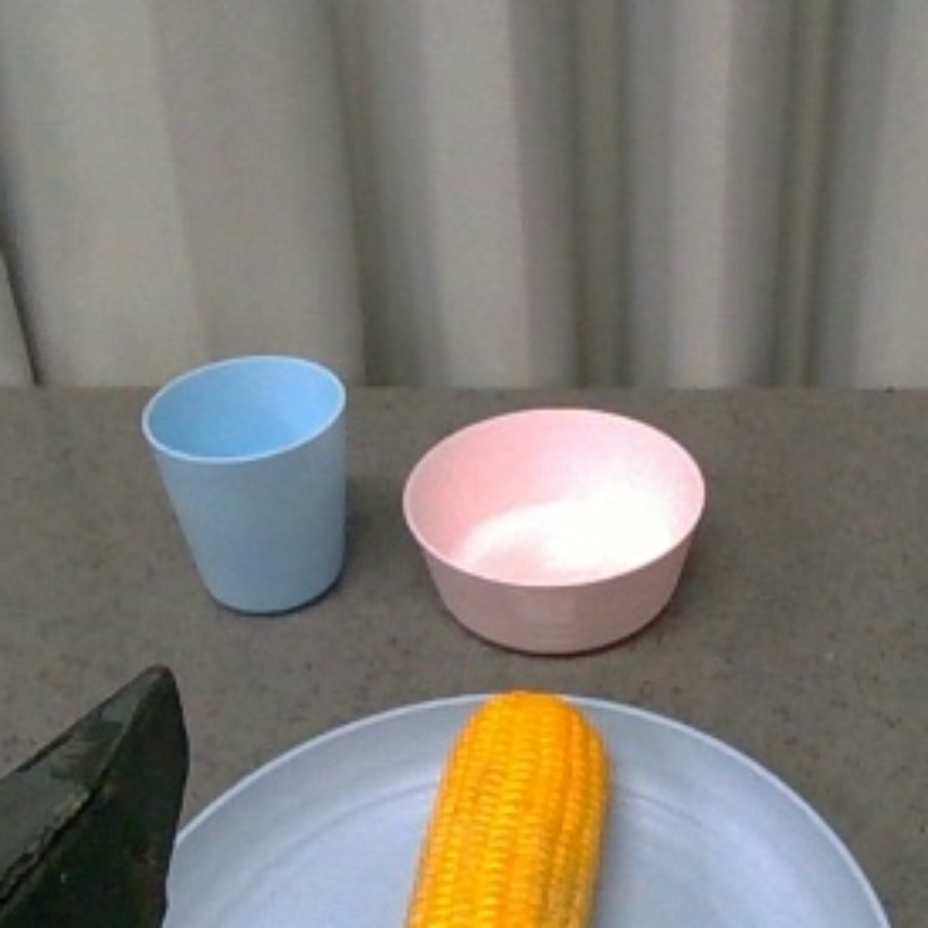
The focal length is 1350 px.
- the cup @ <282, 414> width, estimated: 6.6 centimeters
